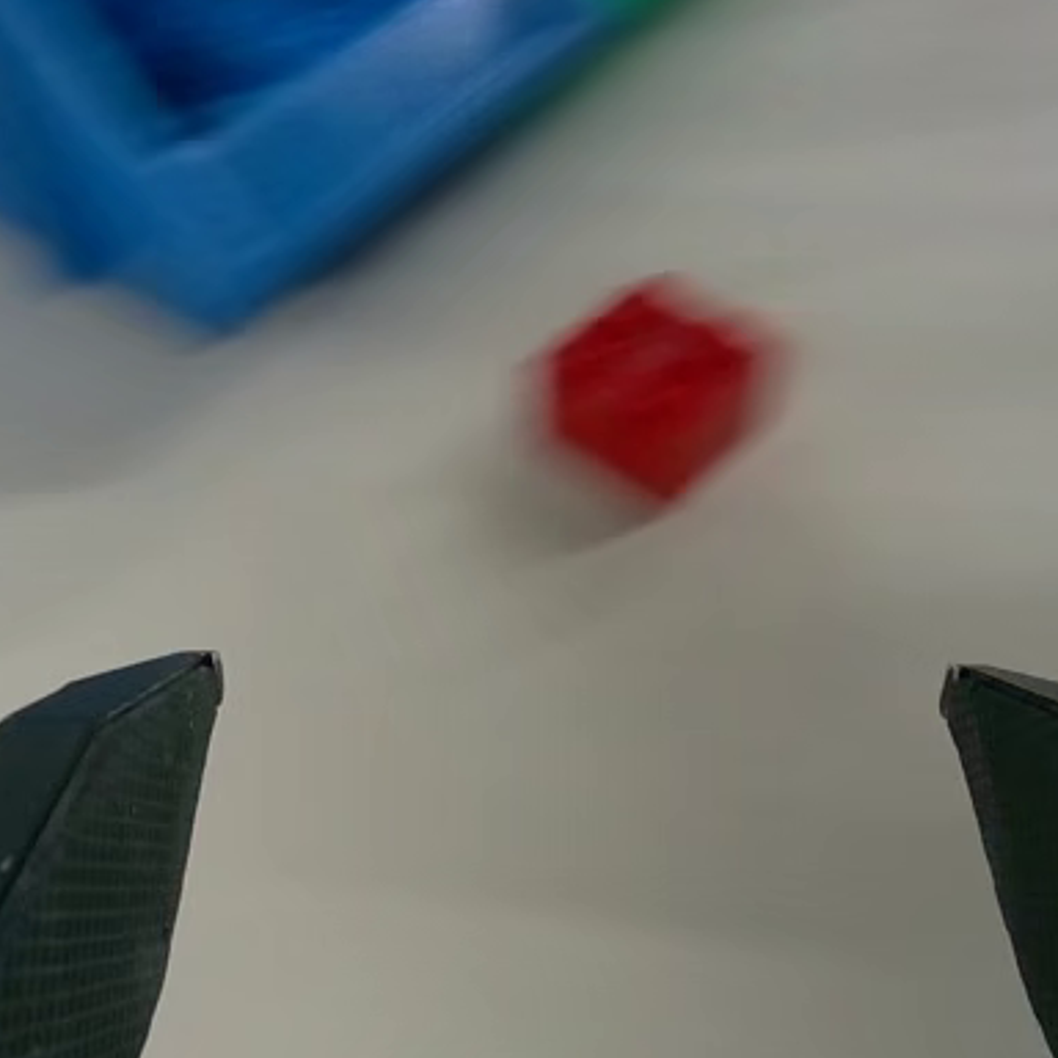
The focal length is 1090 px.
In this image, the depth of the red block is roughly 186mm.
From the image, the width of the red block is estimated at 37mm.
